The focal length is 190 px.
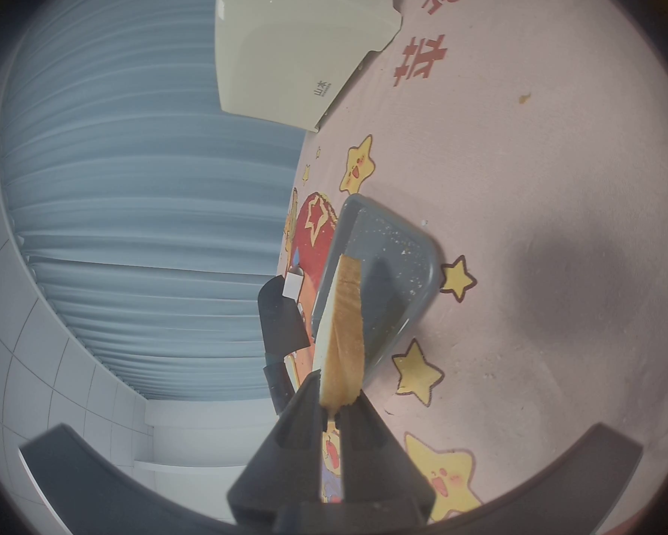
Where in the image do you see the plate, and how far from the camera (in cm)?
(400,267), 10.5 cm

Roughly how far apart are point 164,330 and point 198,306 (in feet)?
1.678

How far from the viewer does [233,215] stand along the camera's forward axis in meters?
0.918

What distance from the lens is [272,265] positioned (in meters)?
1.151

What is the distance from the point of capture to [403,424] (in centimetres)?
9.5

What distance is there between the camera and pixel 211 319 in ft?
4.377

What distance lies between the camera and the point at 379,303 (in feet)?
0.398

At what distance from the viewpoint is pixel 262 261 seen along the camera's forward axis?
44.17 inches

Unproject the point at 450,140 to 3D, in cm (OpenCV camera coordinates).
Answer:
(5.9, -6.5, 7.9)

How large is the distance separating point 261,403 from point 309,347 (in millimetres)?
3769

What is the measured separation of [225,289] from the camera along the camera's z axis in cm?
115.9

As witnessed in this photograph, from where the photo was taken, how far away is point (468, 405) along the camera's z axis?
0.208 ft

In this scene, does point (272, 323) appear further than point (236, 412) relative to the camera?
No

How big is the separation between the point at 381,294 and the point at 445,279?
44 millimetres

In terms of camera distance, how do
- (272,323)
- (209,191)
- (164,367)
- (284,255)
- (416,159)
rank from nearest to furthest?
(416,159) → (272,323) → (284,255) → (209,191) → (164,367)

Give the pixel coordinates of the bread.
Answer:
[343,334]

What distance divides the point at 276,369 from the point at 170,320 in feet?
5.146

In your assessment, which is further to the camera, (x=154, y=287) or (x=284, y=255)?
(x=154, y=287)

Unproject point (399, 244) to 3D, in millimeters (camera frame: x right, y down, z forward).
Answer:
(37, -13, 106)
